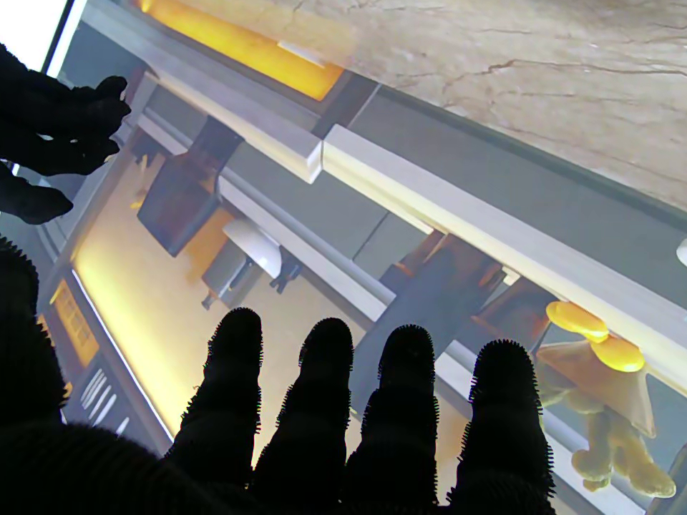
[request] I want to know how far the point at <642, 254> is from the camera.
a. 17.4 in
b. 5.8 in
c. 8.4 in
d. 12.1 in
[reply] a
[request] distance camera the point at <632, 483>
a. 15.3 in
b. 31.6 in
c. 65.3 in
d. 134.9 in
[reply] a
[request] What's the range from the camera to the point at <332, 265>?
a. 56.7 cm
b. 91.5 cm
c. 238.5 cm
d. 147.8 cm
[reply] a
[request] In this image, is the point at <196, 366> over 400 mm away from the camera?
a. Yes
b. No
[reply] a
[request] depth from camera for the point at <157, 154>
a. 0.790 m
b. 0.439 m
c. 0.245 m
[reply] a
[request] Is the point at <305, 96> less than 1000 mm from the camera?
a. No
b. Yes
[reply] b
